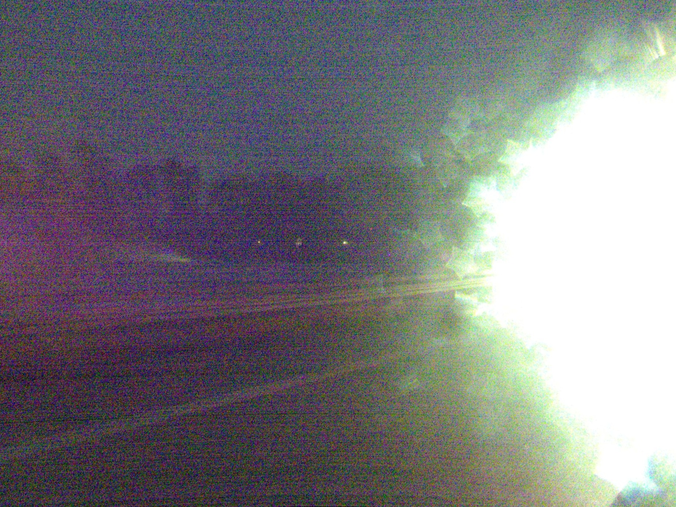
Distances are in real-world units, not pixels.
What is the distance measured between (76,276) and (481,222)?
44167 mm

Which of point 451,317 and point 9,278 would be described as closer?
point 451,317

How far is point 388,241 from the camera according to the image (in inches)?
785

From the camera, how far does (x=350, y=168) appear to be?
2.31m

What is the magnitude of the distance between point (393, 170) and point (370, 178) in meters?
1.29

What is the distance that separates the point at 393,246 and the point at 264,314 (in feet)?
39.5

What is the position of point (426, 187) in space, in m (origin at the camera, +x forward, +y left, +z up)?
(21.08, -4.46, 3.18)

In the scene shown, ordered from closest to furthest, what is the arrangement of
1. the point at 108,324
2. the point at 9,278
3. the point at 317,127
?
the point at 317,127 < the point at 108,324 < the point at 9,278

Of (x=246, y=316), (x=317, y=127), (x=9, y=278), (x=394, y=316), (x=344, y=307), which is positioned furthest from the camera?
(x=9, y=278)

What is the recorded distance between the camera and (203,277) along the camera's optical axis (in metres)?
50.5

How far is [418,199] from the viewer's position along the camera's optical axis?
2113 centimetres

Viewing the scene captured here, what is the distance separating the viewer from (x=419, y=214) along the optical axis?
2001 centimetres

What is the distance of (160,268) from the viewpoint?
6428cm

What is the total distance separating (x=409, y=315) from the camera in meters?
10.8

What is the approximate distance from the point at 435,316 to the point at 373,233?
35.1 feet

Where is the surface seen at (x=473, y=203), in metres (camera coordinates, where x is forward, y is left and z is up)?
(27.98, -9.00, 3.17)

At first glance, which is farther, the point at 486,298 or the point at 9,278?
the point at 9,278

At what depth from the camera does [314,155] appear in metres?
1.97

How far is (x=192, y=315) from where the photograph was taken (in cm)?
741

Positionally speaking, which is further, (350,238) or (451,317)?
(350,238)

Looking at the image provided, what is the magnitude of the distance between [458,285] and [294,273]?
50140 mm

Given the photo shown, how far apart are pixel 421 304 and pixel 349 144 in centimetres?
962

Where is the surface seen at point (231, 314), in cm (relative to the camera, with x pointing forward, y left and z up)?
(846, 216, -118)
